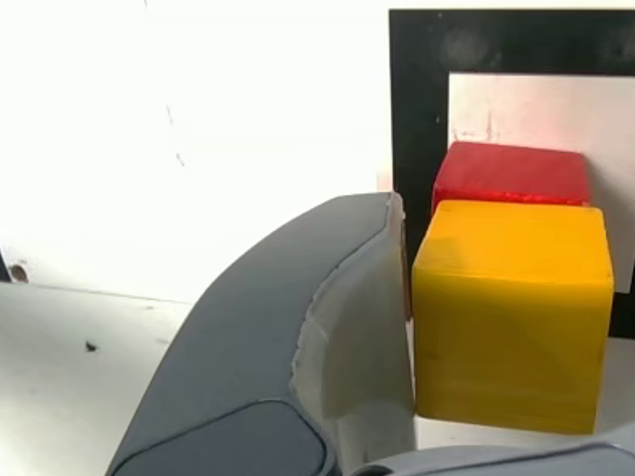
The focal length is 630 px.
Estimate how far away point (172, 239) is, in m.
0.24
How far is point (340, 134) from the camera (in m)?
0.20
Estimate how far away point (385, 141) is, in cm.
20.3
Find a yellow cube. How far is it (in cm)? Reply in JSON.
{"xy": [511, 329], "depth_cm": 12.4}
